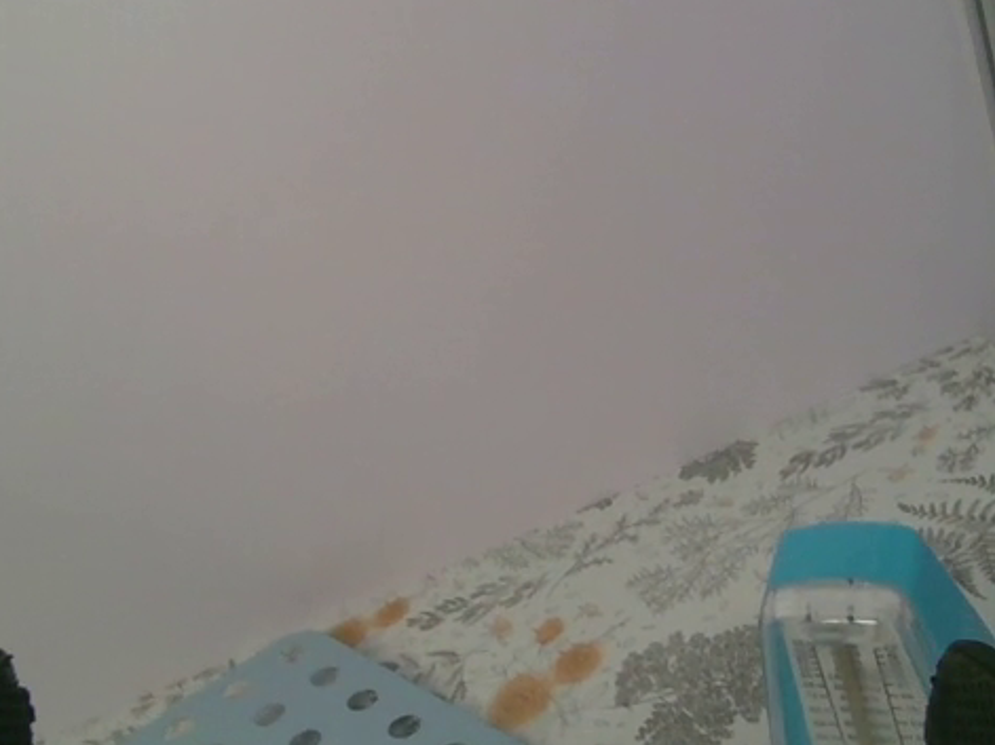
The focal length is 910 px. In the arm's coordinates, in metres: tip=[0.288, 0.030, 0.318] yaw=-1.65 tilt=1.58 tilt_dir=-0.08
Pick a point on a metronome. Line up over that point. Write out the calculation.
Metronome: pixel (850, 716)
Spot straight below the gripper: below the image
Error right in the image ~ 0.039 m
Error up in the image ~ 0.116 m
Image right, in the arm's axes = (cos(yaw), sin(yaw)) = (cos(-1.65), sin(-1.65)) = (-0.079, -0.997)
Image up, in the arm's axes = (-sin(yaw), cos(yaw)) = (0.997, -0.079)
Move = error right * image right + error up * image up = 0.039 * (-0.079, -0.997) + 0.116 * (0.997, -0.079) = (0.113, -0.048) m
Target = tip + move = (0.288, 0.030) + (0.113, -0.048) = (0.401, -0.018) m
Distance to move = sqrt(0.113**2 + (-0.048)**2) = 0.123 m
Lined up before moving (within 0.02 m)? 0.123 >= 0.02, so no
